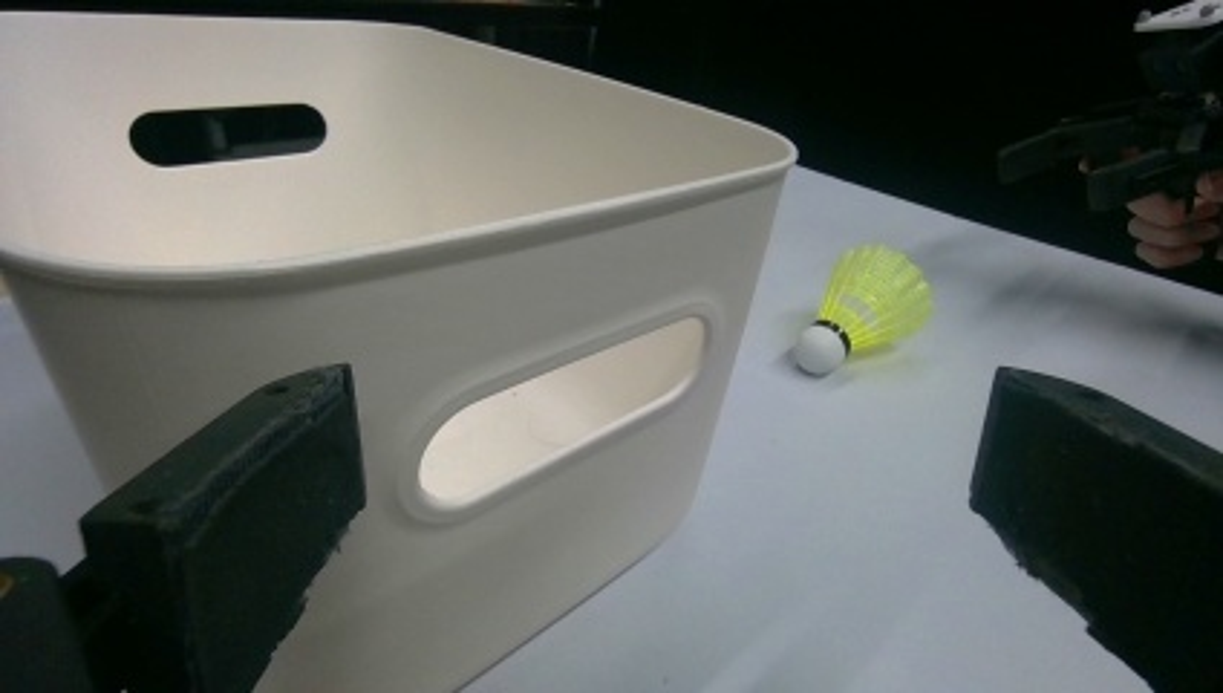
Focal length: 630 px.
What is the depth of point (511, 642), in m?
0.192
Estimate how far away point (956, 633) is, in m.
0.222
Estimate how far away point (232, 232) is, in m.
0.306
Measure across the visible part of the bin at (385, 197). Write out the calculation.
True span ≈ 15.4 cm
Edges: (40, 347), (729, 369)
Span in the image = √((729 − 40)² + (369 − 347)²) = 689 px
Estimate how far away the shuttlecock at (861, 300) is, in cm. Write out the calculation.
True span ≈ 7.0 cm
Edges: (811, 324), (921, 273)
Span in the image = √((921 − 811)² + (324 − 273)²) = 121 px
Depth = focal length × true span ÷ span in the image = 630 × 7.0 ÷ 121 = 36.4 cm
